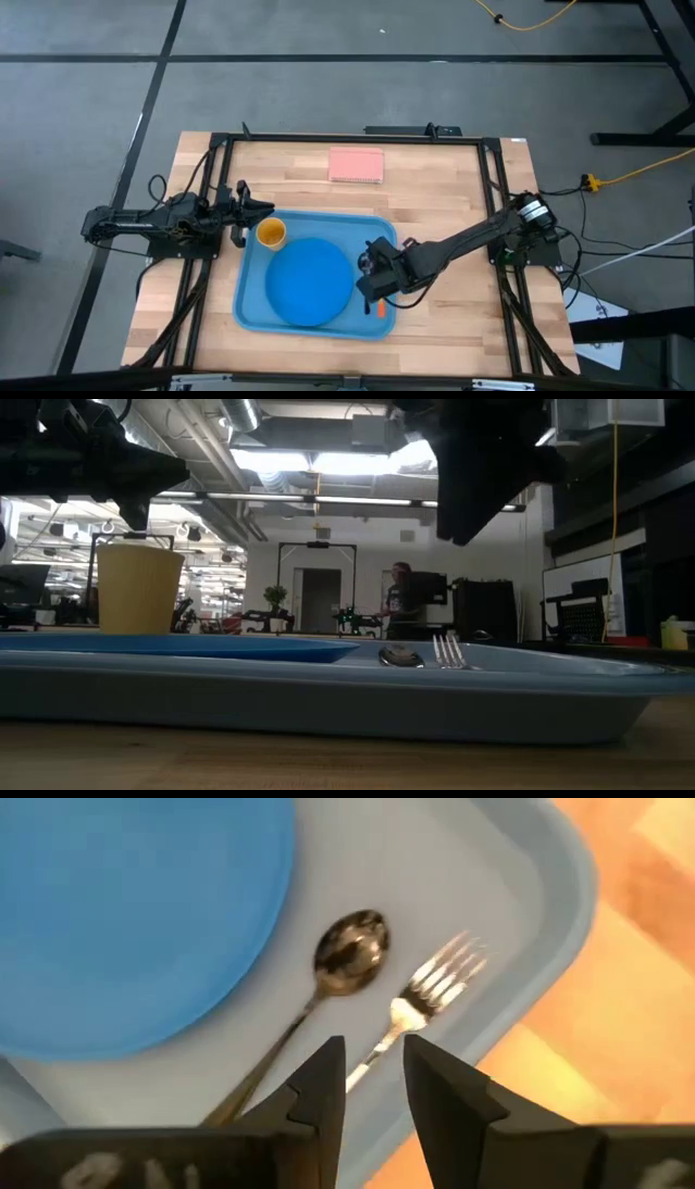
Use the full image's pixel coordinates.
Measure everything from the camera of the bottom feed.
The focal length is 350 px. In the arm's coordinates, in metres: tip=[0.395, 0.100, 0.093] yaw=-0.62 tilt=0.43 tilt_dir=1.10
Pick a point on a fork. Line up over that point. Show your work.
Fork: pixel (441, 976)
Spot straight below the gripper: (376, 1037)
Error right in the image ≈ 0.038 m
Error up in the image ≈ 0.037 m
Image right, in the arm's axes = (cos(yaw), sin(yaw)) = (cos(-0.62), sin(-0.62)) = (0.814, -0.581)
Image up, in the arm's axes = (-sin(yaw), cos(yaw)) = (0.581, 0.814)
Move = error right × image right + error up × image up = 0.038 × (0.814, -0.581) + 0.037 × (0.581, 0.814) = (0.052, 0.008) m
Goal = tip + move = (0.395, 0.100) + (0.052, 0.008) = (0.447, 0.108) m
Length of the move = √(0.052² + 0.008²) = 0.053 m
Lined up to begin with (within 0.02 m)? 0.053 ≥ 0.02, so no
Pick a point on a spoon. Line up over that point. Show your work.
Spoon: pixel (348, 951)
Spot straight below the gripper: (376, 1037)
Error right in the image ≈ -0.018 m
Error up in the image ≈ 0.052 m
Image right, in the arm's axes = (cos(yaw), sin(yaw)) = (cos(-0.62), sin(-0.62)) = (0.814, -0.581)
Image up, in the arm's axes = (-sin(yaw), cos(yaw)) = (0.581, 0.814)
Move = error right × image right + error up × image up = -0.018 × (0.814, -0.581) + 0.052 × (0.581, 0.814) = (0.016, 0.053) m
Goal = tip + move = (0.395, 0.100) + (0.016, 0.053) = (0.411, 0.153) m
Length of the move = √(0.016² + 0.053²) = 0.055 m
Lined up to begin with (within 0.02 m)? 0.055 ≥ 0.02, so no
